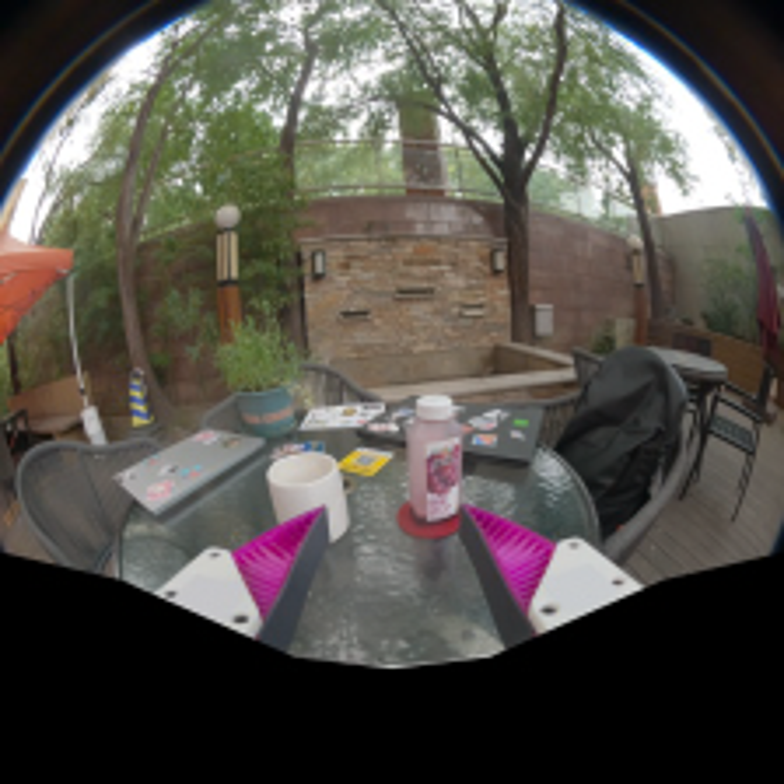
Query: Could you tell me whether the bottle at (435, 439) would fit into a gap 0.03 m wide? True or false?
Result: False.
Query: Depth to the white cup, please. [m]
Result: The white cup sits about 0.306 m away.
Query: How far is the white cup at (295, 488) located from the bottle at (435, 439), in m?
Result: Around 0.166 m, point to point.
